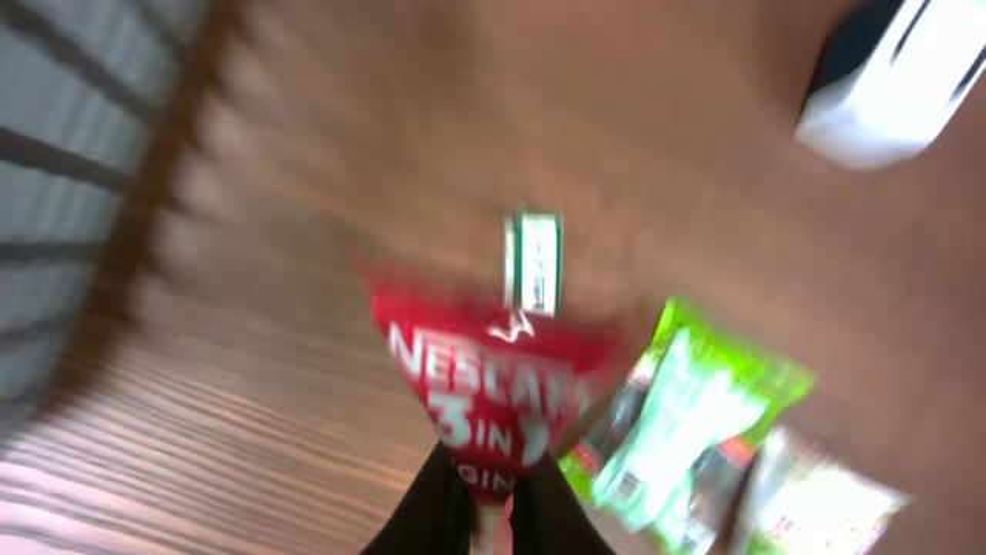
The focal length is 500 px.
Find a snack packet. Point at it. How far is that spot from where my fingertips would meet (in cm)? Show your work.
Where the fingertips would meet: at (489, 456), depth ≈ 9.5 cm
Snack packet: at (658, 461), depth ≈ 32.3 cm
Forward = object depth − fingertip depth = 32.3 − 9.5 = 22.8 cm
Right of the fingertips ≈ 10.7 cm
Down from the fingertips ≈ 8.5 cm
Straight-line distance = √(forward² + right² + down²) = √(22.8² + 10.7² + 8.5²) = 26.6 cm
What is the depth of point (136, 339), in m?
0.29
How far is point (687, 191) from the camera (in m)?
0.39
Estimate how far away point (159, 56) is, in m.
0.26
